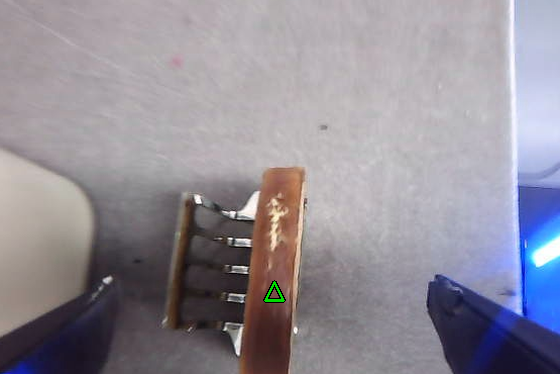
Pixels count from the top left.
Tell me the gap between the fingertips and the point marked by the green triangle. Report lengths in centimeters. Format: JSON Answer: {"result_cm": 3.9}
